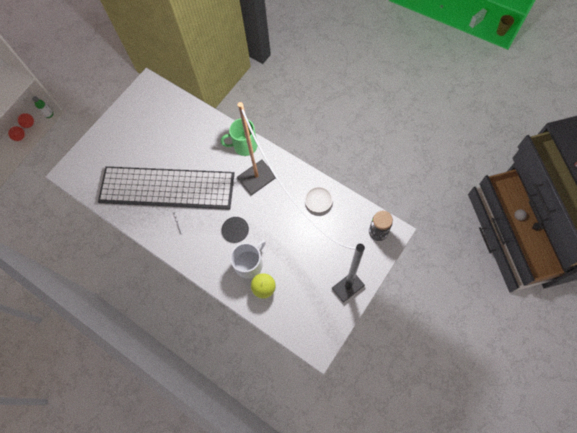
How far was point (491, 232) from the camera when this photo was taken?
2369 millimetres

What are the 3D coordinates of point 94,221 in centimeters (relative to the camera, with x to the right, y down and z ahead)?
(-99.6, 2.4, 257.8)

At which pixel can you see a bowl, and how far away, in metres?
(318,199), 1.603 metres

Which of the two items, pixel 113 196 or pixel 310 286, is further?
pixel 113 196

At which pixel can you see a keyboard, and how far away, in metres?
(167, 187), 1.625 metres

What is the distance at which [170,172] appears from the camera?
1.645 metres

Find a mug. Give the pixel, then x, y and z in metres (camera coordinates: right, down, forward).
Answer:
(247,259), at (-0.125, 0.132, 1.541)

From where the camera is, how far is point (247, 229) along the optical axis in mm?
1576

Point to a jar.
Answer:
(380,225)

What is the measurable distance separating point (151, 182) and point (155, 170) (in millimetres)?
45

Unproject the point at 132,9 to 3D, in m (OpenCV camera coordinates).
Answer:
(-0.701, -0.931, 2.251)

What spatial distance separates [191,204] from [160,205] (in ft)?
0.332

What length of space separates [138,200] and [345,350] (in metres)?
1.210

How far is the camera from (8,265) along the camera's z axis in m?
1.334

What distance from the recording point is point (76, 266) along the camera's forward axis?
249.5 cm

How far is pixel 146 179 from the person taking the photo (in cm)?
163.9

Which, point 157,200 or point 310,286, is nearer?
point 310,286

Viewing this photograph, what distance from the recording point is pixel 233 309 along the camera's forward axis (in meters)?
1.492

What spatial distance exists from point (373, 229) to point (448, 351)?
3.601ft

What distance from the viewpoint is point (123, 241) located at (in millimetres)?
2532
